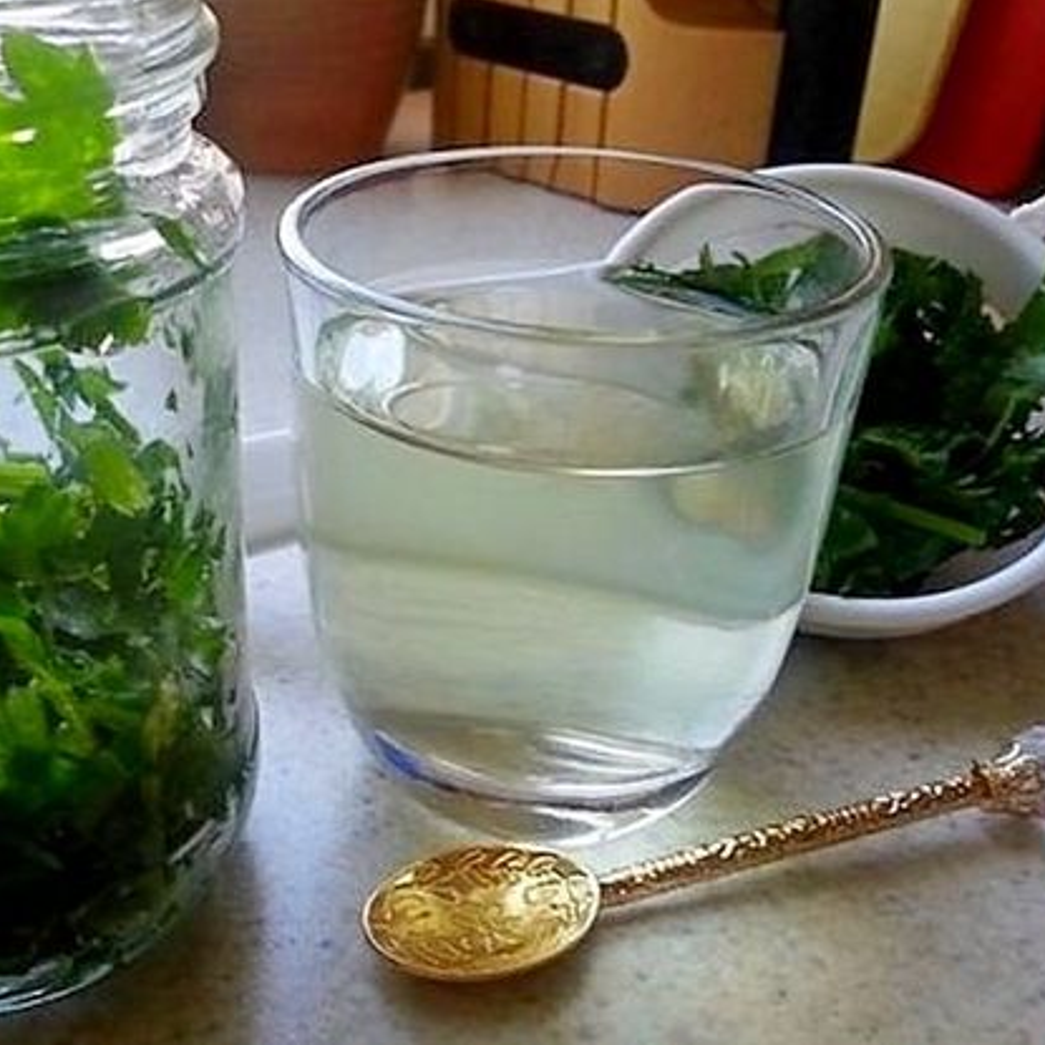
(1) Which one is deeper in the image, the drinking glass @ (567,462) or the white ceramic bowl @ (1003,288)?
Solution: the white ceramic bowl
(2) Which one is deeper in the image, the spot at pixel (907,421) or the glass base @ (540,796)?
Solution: the spot at pixel (907,421)
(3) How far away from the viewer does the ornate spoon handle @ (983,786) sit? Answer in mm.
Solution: About 409mm.
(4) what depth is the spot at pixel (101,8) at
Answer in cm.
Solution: Looks like 34.5cm.
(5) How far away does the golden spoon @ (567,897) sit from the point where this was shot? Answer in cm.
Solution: The camera is 38.6cm from the golden spoon @ (567,897).
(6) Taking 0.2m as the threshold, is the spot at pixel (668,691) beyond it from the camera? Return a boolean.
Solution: True
